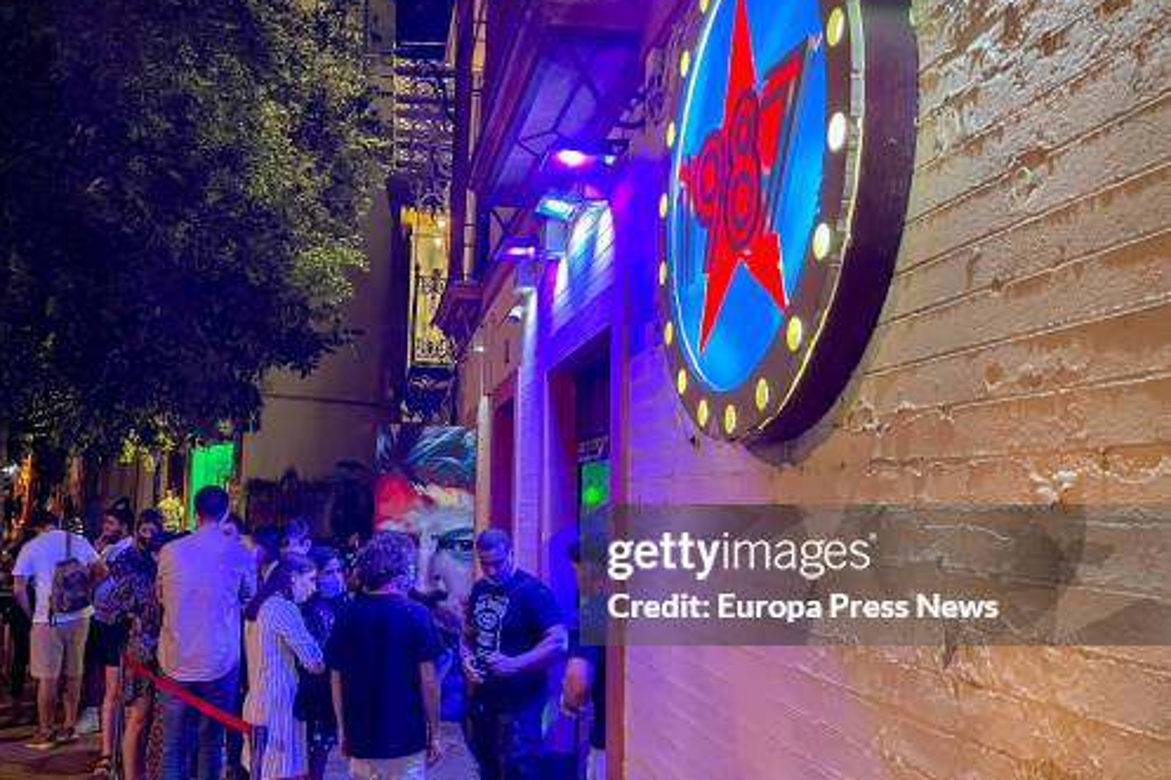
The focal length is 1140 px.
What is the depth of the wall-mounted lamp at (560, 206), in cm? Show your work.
Edges: (537, 203), (579, 211)
True size ≈ 28.0 cm
Size in the image = √((579 - 537)² + (211 - 203)²) = 43 px
Depth = focal length × true size / size in the image = 1140 × 28.0 / 43 = 742.3 cm
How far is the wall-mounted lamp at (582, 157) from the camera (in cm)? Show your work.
Edges: (550, 156), (619, 161)
True size ≈ 37.0 cm
Size in the image = √((619 - 550)² + (161 - 156)²) = 69 px
Depth = focal length × true size / size in the image = 1140 × 37.0 / 69 = 611.3 cm
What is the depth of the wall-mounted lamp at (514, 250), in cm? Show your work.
Edges: (496, 251), (539, 251)
True size ≈ 35.0 cm
Size in the image = 539 - 496 = 43 px
Depth = focal length × true size / size in the image = 1140 × 35.0 / 43 = 927.9 cm
